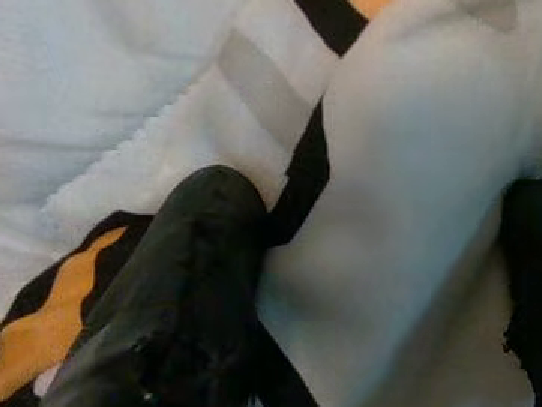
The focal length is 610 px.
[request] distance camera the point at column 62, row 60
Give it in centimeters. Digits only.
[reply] 11.1
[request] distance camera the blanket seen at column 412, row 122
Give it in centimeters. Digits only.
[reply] 7.9
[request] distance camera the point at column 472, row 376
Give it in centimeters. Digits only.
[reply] 8.9
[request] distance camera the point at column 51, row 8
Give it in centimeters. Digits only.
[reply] 11.0
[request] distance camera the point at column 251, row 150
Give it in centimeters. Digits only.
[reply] 9.7
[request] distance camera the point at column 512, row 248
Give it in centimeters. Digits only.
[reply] 8.6
